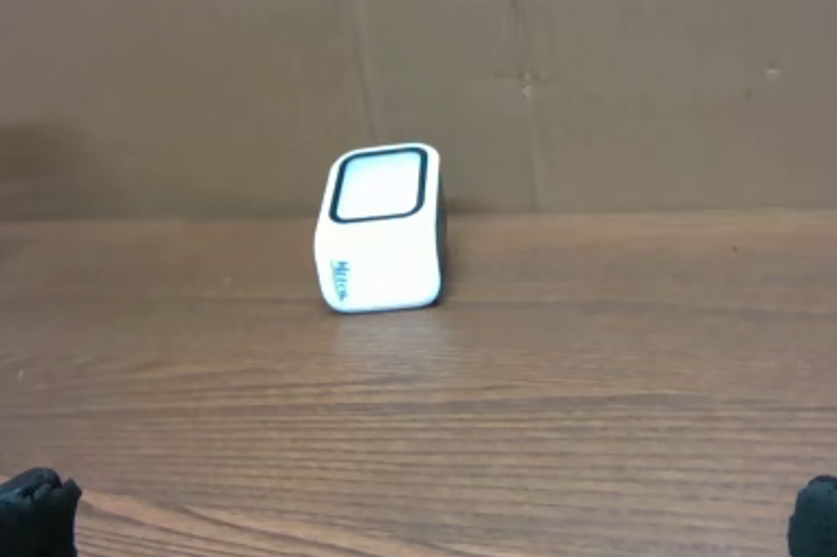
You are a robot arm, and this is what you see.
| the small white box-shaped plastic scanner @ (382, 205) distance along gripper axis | 42cm |
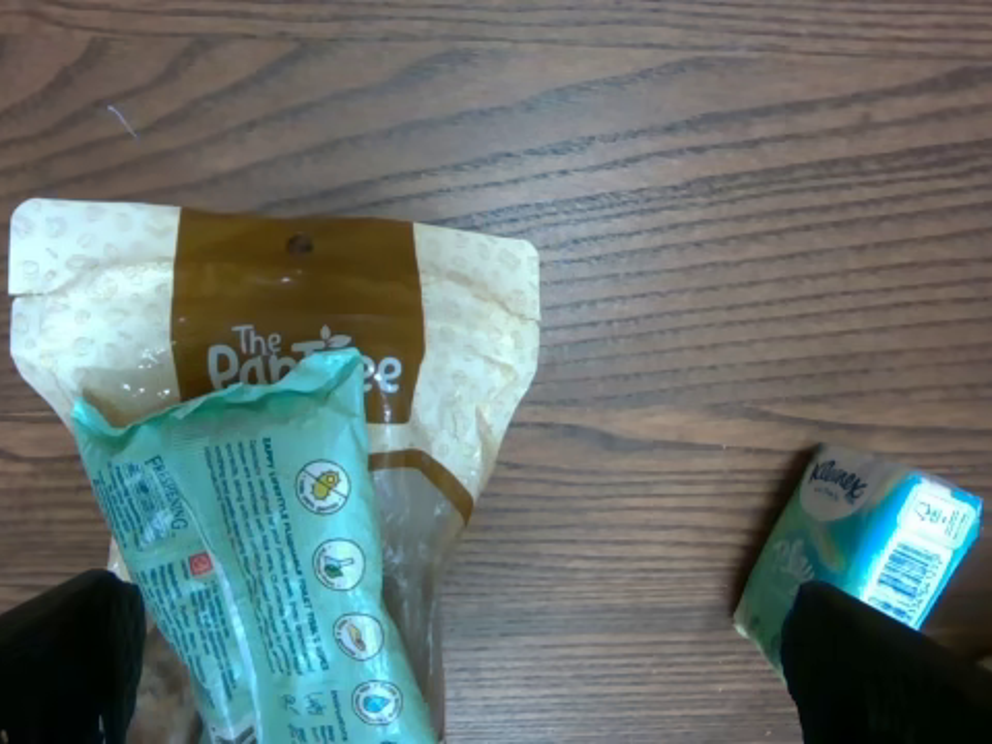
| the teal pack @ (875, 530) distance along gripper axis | 8cm |
